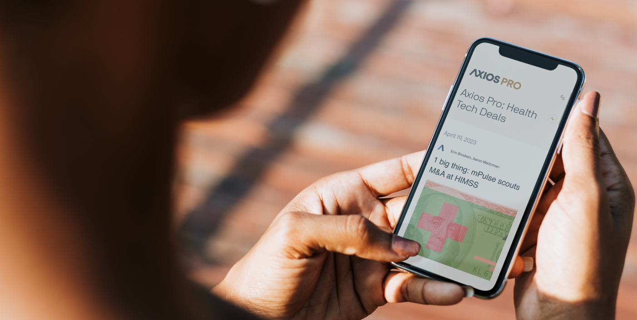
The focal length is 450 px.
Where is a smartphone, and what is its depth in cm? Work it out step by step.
Position in the image: (488, 164)
Opposite edges: (444, 280), (532, 51)
Apparent span = √((532 − 444)² + (280 − 51)²) = 245 px
Actual span ≈ 13.6 cm
Depth = focal length × actual span ÷ apparent span = 450 × 13.6 ÷ 245 = 25.0 cm
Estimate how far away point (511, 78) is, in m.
0.26
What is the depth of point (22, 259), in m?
0.10
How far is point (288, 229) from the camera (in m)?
0.22
